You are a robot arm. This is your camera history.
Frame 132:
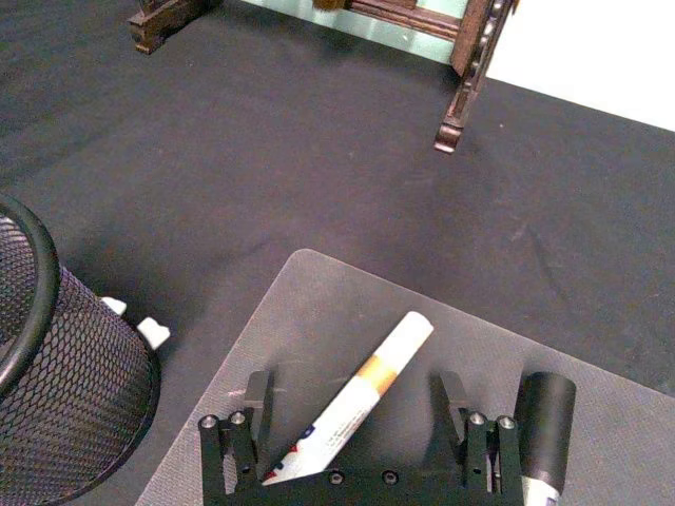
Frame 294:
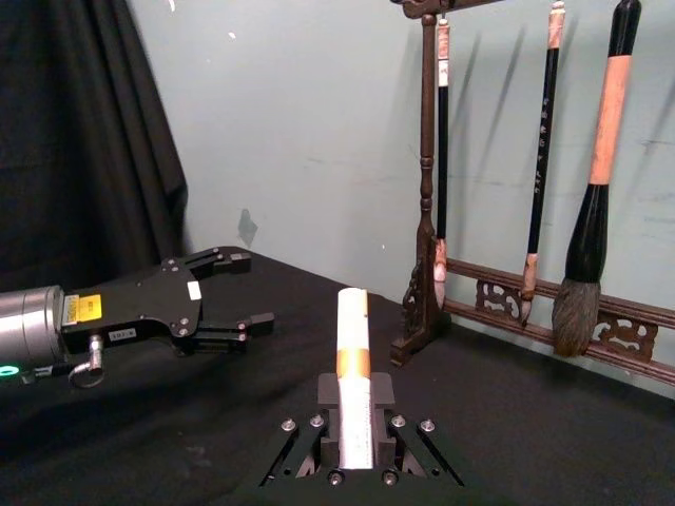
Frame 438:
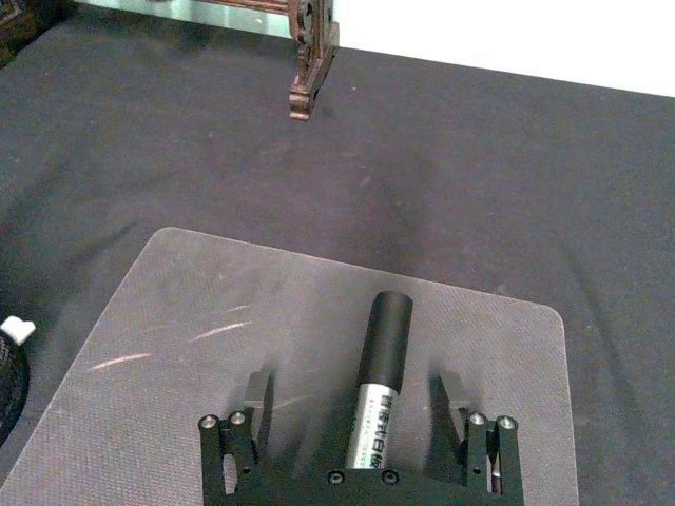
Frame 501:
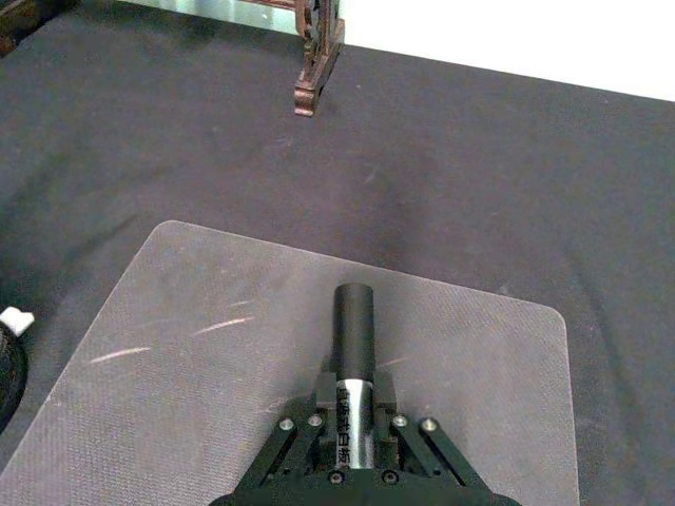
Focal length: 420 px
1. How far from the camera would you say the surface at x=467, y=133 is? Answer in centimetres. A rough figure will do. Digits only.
29
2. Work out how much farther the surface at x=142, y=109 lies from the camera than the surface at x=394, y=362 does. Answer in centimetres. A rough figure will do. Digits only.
10
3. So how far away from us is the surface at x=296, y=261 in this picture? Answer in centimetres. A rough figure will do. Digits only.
23
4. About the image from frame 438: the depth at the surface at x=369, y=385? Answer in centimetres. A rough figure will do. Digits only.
18
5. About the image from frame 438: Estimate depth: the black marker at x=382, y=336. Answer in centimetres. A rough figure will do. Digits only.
19
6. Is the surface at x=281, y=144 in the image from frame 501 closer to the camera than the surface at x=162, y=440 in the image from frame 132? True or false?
false
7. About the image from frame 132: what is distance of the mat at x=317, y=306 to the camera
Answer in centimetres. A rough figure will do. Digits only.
21
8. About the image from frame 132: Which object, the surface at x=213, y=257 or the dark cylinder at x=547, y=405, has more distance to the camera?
surface at x=213, y=257
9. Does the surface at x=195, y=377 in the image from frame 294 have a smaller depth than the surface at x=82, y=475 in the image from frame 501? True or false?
false
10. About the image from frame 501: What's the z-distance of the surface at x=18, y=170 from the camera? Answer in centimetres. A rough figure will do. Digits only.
26
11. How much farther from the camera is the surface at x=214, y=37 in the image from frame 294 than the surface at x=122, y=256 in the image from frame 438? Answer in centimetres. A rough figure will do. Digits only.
44
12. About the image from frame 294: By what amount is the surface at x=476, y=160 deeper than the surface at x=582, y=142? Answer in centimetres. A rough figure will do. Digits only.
7
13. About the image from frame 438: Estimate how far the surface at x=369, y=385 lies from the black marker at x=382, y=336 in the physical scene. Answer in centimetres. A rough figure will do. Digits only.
2
